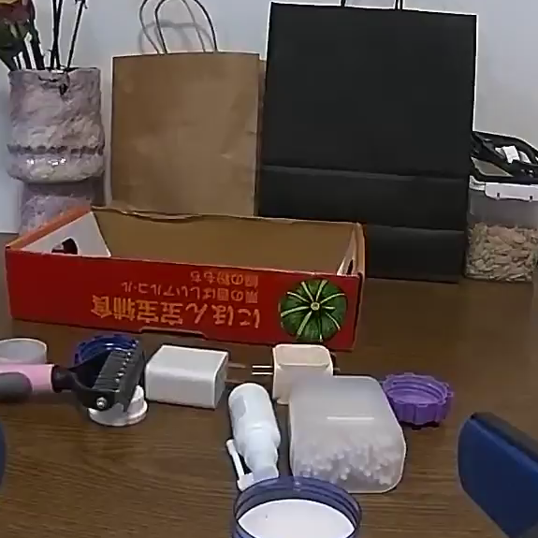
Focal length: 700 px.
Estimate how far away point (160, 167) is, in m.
0.90
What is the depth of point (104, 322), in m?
0.62
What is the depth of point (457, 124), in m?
0.78
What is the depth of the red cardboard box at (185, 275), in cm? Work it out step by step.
Real size ~ 32.2 cm
Edge pixels: (6, 263), (360, 287)
Apparent size = sqrt((360 - 6)**2 + (287 - 263)**2) = 355 px
Depth = focal length * real size / apparent size = 700 * 32.2 / 355 = 63.5 cm
